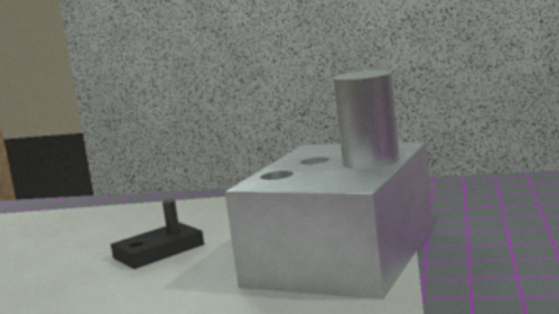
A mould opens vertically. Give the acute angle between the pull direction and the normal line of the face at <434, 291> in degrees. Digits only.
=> 0
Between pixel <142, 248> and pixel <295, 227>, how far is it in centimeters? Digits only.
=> 16.6
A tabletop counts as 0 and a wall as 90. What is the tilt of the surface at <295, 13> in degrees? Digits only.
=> 90
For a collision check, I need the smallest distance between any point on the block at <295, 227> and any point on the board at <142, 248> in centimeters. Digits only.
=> 7.7
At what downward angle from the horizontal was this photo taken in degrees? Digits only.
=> 13
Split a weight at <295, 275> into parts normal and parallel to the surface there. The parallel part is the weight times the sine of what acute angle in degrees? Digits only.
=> 90
